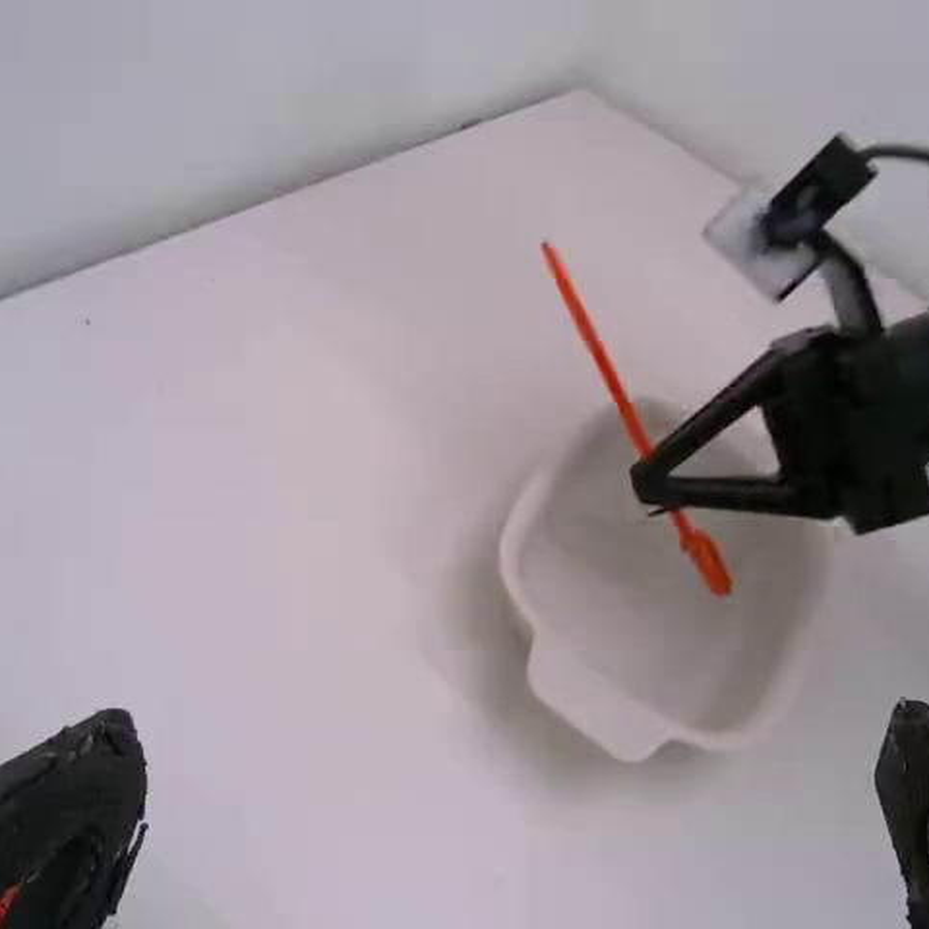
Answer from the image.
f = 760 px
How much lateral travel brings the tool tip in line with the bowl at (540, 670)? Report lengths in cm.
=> It comes to 1.1 cm right.
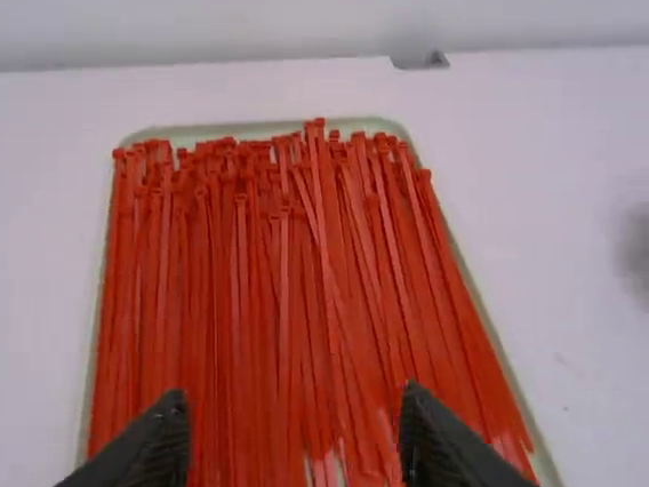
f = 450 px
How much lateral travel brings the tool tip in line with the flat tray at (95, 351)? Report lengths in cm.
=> It comes to 12.5 cm left.
